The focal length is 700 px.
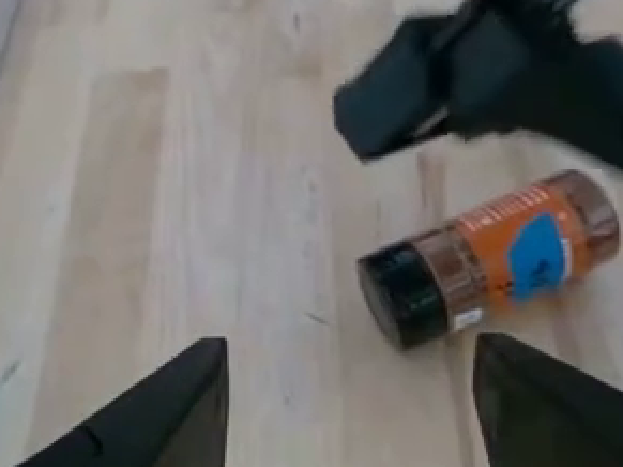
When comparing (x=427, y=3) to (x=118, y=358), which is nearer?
(x=118, y=358)

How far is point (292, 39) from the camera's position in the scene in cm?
42.4

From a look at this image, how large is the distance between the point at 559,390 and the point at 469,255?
7.94 inches

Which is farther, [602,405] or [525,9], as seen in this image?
[525,9]

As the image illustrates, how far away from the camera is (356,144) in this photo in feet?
0.580

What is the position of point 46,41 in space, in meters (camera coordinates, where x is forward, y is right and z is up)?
(0.444, -0.173, 0.125)

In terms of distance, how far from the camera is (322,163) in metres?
0.369

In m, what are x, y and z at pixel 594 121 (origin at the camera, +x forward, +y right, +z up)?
(0.150, 0.060, 0.024)

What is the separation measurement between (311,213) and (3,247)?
0.536 ft

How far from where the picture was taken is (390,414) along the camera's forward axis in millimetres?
293

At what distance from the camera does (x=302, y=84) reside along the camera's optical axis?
0.401 metres

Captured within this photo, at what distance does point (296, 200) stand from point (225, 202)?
37 millimetres

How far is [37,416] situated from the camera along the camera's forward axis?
305 millimetres

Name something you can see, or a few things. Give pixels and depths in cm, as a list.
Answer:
- spice jar (491, 262): 28.2 cm

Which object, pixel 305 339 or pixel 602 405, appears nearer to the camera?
pixel 602 405

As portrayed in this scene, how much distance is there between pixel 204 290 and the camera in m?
0.333

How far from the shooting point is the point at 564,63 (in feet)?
0.498

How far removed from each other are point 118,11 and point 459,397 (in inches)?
12.93
